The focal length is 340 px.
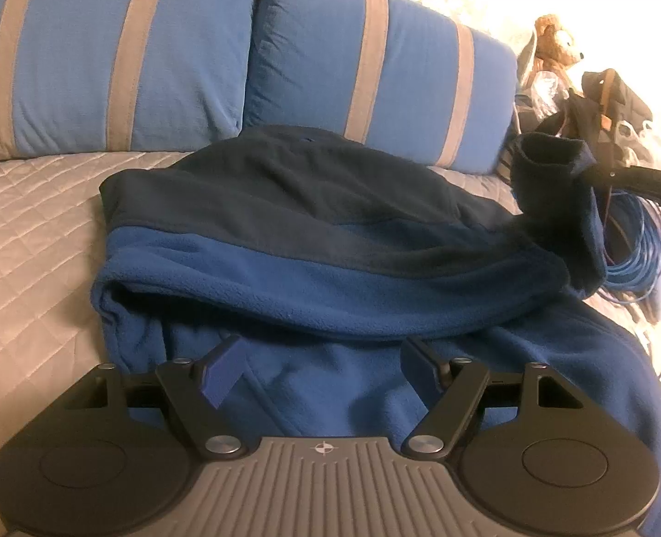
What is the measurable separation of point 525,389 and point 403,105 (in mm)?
541

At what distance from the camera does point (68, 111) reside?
1.036ft

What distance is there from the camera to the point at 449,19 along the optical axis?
48.9 centimetres

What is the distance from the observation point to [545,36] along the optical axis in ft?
2.208

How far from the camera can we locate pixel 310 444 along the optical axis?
61 mm

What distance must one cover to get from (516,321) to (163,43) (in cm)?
51.6

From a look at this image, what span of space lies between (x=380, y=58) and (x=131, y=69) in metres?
0.366

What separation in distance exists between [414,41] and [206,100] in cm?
34.8

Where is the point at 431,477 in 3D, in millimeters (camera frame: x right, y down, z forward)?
(18, 37, 51)

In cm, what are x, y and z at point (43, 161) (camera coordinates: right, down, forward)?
(-39.9, -14.9, 33.6)

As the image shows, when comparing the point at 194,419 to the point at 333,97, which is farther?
the point at 333,97

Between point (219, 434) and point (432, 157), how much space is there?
627 mm

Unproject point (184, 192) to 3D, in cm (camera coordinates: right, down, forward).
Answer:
(-14.9, -7.8, 32.3)

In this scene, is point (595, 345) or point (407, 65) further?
point (407, 65)

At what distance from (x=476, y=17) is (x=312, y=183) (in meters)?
0.607

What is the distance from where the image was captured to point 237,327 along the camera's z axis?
24.1 cm

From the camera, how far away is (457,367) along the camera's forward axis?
0.097 meters

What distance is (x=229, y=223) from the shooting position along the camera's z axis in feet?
1.046

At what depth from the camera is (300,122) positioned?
0.479 m

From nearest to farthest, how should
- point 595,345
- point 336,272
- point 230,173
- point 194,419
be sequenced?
point 194,419 → point 595,345 → point 336,272 → point 230,173

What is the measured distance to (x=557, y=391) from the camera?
0.074 meters

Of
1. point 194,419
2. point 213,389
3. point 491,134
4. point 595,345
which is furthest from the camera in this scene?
point 491,134

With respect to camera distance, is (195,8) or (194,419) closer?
(194,419)
